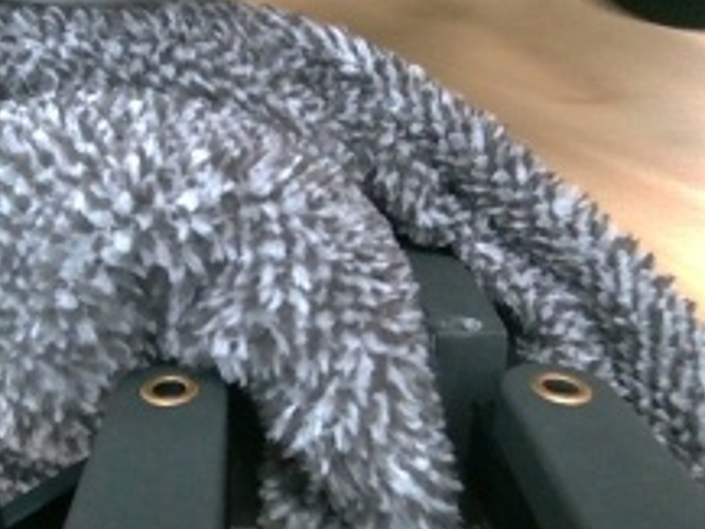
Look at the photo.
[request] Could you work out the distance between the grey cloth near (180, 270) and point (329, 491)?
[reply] ~2.6 cm
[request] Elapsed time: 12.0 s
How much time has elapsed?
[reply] 12.0 s
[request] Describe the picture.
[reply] A dark gripper with brass-coloured ringed holes is up against fluffy, mottled grey fabric lying on a light wood-coloured surface.
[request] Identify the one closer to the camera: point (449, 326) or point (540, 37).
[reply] point (449, 326)
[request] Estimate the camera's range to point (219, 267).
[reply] ~7.2 cm
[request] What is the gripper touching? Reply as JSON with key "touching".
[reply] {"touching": "fluffy grey fabric"}
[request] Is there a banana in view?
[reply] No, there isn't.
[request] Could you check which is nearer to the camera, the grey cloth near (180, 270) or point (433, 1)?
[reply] the grey cloth near (180, 270)
